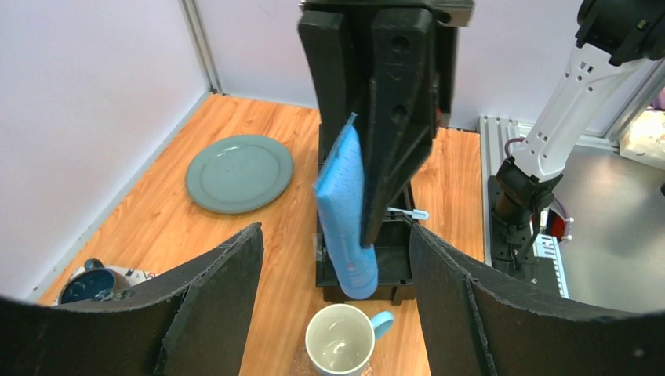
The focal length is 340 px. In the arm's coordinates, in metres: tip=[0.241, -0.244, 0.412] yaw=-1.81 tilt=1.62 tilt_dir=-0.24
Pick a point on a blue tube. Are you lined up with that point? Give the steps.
Blue tube: at (340, 182)
Going straight down, the gripper lands at: (335, 230)
Gap right in the picture ≈ 0.003 m
Gap up in the picture ≈ 0.015 m
Picture right, in the arm's axes = (cos(yaw), sin(yaw)) = (cos(-1.81), sin(-1.81)) = (-0.237, -0.972)
Picture up, in the arm's axes = (-sin(yaw), cos(yaw)) = (0.972, -0.237)
Move = gap right · picture right + gap up · picture up = 0.003 · (-0.237, -0.972) + 0.015 · (0.972, -0.237) = (0.014, -0.006) m
New position = tip + move = (0.241, -0.244) + (0.014, -0.006) = (0.255, -0.250) m
Length of the move = √(0.014² + (-0.006)²) = 0.015 m
Lined up (within 0.02 m)? 0.015 < 0.02, so yes
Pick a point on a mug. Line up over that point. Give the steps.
Mug: at (343, 333)
Going straight down, the gripper lands at: (335, 230)
Gap right in the picture ≈ -0.009 m, ignoring height (the point only appears right of the landing spot because of the viewpoint)
Gap up in the picture ≈ 0.077 m, ignoring height (the point only appears below the landing spot because of the viewpoint)
Picture right, in the arm's axes = (cos(yaw), sin(yaw)) = (cos(-1.81), sin(-1.81)) = (-0.237, -0.972)
Picture up, in the arm's axes = (-sin(yaw), cos(yaw)) = (0.972, -0.237)
Move = gap right · picture right + gap up · picture up = -0.009 · (-0.237, -0.972) + 0.077 · (0.972, -0.237) = (0.077, -0.010) m
New position = tip + move = (0.241, -0.244) + (0.077, -0.010) = (0.318, -0.254) m
Length of the move = √(0.077² + (-0.010)²) = 0.078 m
Lined up before moving (within 0.02 m)? 0.078 ≥ 0.02, so no
